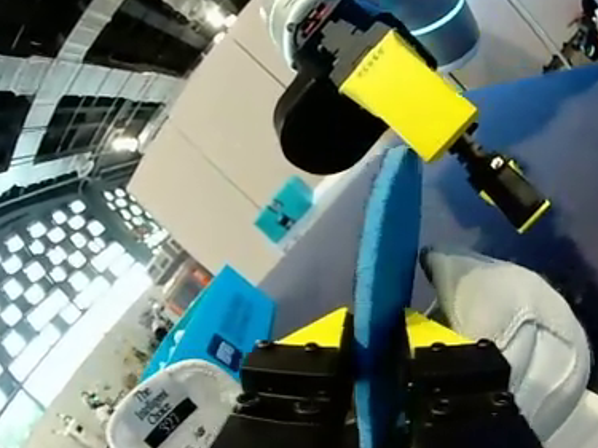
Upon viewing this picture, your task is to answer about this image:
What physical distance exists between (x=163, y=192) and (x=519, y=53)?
9.424 ft

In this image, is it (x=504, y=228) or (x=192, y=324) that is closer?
(x=504, y=228)

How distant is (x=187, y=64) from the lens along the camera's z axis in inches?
243.65

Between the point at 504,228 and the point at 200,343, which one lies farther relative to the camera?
the point at 200,343

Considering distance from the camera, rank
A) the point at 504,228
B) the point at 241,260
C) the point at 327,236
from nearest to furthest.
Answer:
the point at 504,228, the point at 327,236, the point at 241,260

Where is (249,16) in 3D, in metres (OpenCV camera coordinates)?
(-0.387, -1.303, 1.876)

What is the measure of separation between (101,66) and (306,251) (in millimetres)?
5793

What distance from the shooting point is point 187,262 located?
4274 mm

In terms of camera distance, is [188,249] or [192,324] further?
[188,249]

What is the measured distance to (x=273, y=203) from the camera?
1715mm

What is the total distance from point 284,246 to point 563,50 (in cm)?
235.6

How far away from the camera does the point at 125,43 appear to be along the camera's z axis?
4891 millimetres

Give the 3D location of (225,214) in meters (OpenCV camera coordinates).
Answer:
(-0.562, -0.062, 2.535)

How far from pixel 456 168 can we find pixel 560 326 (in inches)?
15.31

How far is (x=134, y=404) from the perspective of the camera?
0.434ft

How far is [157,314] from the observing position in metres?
6.58

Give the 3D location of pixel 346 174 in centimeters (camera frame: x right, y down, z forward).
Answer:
(23.4, -24.3, 163.8)

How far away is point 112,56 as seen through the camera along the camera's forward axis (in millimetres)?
4845

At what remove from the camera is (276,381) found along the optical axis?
81mm

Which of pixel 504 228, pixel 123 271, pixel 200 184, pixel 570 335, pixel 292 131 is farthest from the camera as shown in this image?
pixel 123 271

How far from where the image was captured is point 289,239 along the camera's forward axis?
1.71m

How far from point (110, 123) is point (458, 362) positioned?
7.78 metres

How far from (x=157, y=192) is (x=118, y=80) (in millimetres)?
4151
